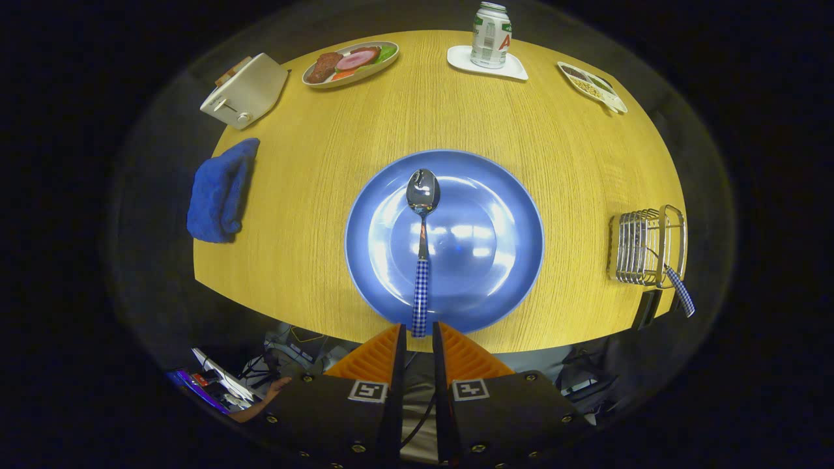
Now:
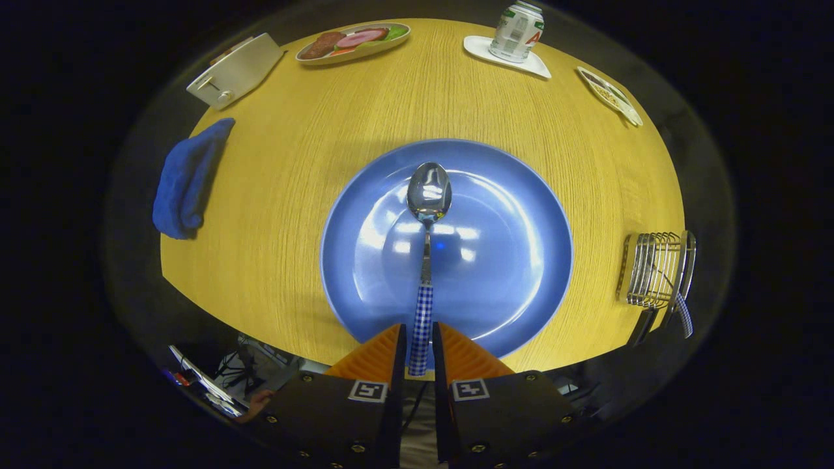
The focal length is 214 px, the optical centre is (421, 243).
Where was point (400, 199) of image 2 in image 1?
[401, 199]
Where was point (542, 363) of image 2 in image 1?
[538, 340]
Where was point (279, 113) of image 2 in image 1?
[297, 133]
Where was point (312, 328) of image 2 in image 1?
[338, 307]
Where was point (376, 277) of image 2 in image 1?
[388, 262]
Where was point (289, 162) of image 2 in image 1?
[314, 175]
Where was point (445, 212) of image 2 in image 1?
[436, 206]
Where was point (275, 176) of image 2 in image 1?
[303, 187]
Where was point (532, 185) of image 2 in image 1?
[505, 180]
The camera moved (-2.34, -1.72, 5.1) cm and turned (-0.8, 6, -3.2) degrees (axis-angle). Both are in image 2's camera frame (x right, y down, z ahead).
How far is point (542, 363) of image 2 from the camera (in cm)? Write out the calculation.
Match in image 1: (538, 340)
Lens distortion: too large to triangulate
Depth by eye: about 17.7 cm
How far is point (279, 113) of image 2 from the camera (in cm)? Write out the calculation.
Match in image 1: (297, 133)
Lens distortion: too large to triangulate
Depth by eye: about 18.0 cm
